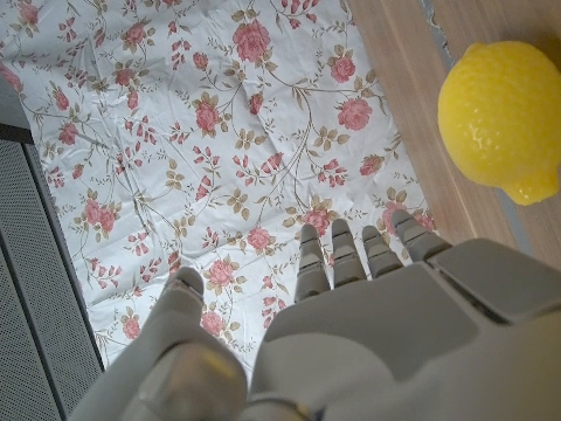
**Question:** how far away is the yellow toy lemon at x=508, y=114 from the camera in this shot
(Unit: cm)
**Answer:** Approximately 11.2 cm

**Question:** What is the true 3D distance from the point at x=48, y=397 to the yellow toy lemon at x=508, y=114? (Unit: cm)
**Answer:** Approximately 161.5 cm

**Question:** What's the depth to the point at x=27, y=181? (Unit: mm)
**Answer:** Approximately 1408 mm

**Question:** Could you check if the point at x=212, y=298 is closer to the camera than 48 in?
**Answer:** Yes

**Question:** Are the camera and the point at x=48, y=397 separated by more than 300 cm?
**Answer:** No

